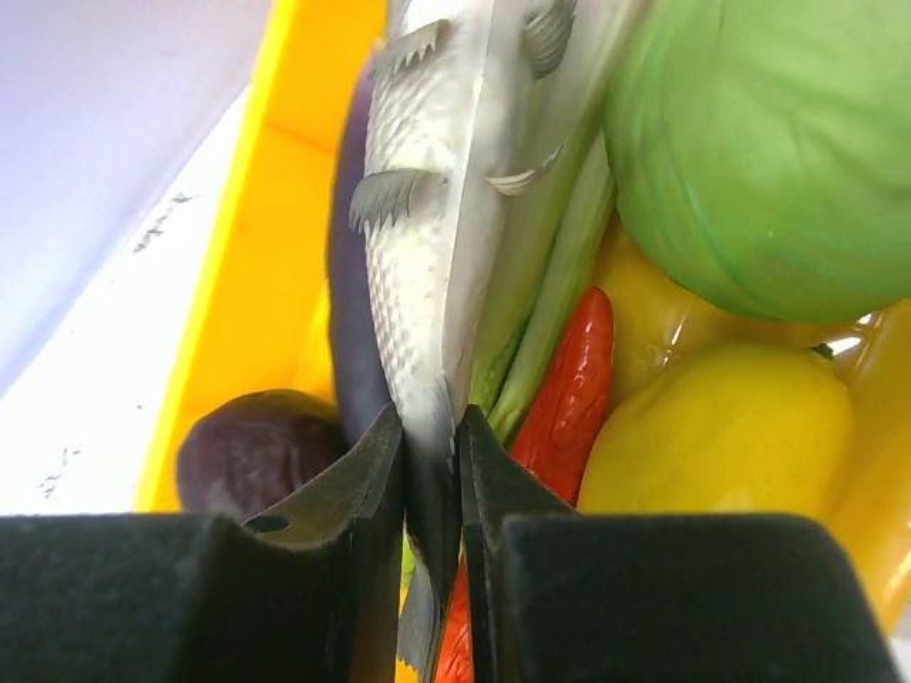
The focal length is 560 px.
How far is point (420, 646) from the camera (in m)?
0.12
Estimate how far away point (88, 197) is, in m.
0.33
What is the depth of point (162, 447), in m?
0.24
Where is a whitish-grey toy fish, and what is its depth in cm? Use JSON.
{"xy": [460, 63], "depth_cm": 11.4}
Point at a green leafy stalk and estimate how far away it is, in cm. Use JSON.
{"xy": [571, 263], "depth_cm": 17.5}
